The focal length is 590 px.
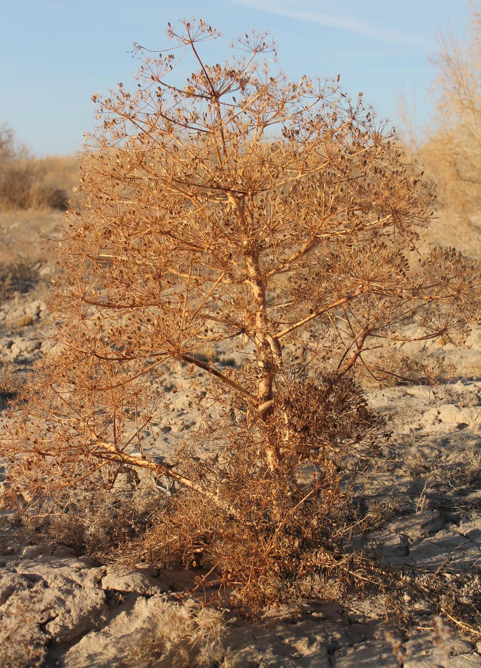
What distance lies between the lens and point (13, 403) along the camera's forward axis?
4.23 metres

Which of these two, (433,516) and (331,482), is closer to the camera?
(331,482)

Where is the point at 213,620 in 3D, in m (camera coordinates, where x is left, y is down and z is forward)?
(0.16, 1.65, 3.41)

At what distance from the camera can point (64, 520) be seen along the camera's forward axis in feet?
15.6

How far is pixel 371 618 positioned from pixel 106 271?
110 inches

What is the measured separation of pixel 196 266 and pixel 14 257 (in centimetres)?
1034

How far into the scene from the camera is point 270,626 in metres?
3.62

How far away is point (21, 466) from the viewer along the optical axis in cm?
388

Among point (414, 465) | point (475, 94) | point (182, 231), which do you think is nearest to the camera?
point (182, 231)

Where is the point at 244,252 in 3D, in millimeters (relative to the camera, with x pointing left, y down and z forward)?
(-25, -505, 3670)

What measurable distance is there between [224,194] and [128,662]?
2.79 metres

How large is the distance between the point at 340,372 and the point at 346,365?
0.27 feet

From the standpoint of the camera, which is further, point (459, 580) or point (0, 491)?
point (0, 491)

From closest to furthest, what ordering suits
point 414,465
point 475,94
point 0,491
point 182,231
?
point 182,231 → point 0,491 → point 414,465 → point 475,94

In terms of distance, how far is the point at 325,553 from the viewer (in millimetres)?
3732

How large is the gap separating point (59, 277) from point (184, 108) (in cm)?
134

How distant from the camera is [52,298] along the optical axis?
3.83 metres

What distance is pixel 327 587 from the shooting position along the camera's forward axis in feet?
12.7

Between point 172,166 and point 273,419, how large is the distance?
1.70m

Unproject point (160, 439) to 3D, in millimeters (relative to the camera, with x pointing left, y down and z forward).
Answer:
(893, 1176, 6609)

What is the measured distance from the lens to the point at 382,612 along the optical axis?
148 inches

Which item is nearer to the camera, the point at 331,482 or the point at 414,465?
the point at 331,482

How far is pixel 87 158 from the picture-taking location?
12.5 feet
